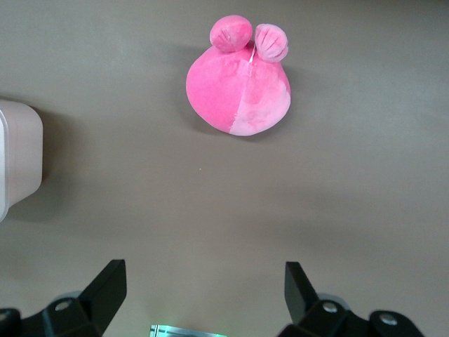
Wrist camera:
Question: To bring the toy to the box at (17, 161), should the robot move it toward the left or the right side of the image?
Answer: left

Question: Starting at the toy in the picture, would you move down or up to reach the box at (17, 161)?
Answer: down

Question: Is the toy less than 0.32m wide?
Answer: yep

